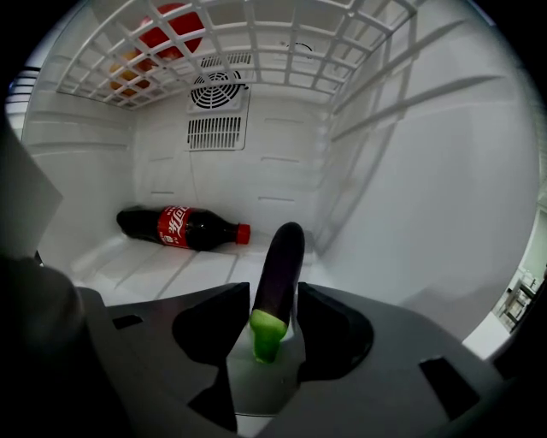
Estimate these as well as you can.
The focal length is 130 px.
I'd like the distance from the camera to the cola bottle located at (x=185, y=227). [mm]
Around 145 mm
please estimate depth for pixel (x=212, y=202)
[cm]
Around 19.3 cm
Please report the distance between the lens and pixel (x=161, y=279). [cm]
Around 11.4 cm
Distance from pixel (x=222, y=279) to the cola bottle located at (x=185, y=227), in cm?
Around 8.1 cm
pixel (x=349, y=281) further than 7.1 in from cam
No
